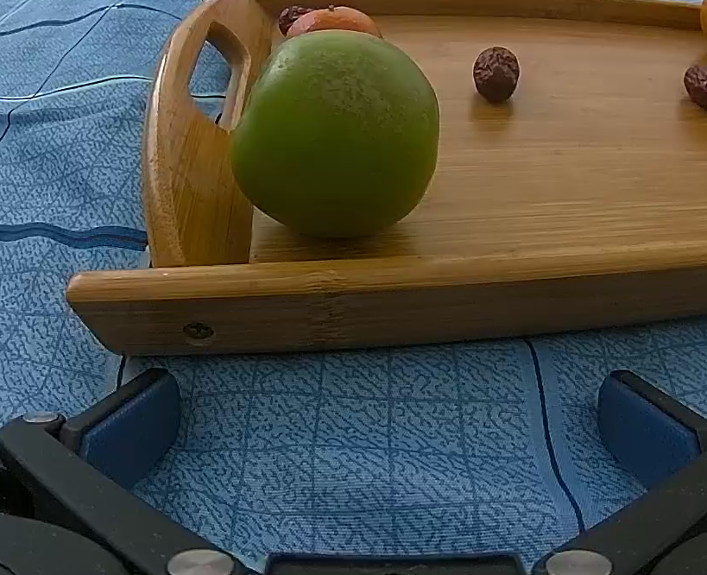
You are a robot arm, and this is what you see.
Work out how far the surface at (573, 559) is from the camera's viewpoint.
approx. 0.062 m
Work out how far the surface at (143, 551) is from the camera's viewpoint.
approx. 0.065 m
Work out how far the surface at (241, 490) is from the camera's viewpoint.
approx. 0.134 m
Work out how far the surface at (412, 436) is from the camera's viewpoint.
approx. 0.145 m
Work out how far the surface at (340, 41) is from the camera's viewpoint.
approx. 0.160 m
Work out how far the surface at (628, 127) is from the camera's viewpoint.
approx. 0.248 m
